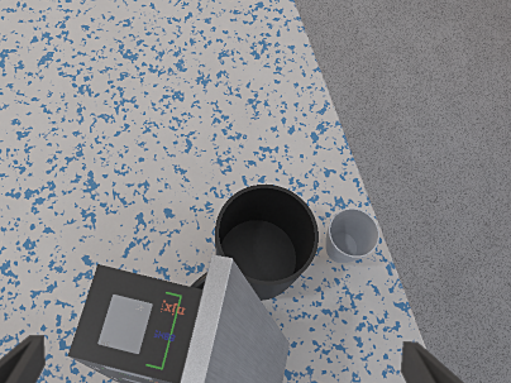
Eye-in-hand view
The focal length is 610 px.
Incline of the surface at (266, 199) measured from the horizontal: 88 degrees
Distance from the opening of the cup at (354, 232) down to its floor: 5 cm
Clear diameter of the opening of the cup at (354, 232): 4 cm
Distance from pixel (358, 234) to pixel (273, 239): 8 cm
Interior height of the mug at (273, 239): 8 cm
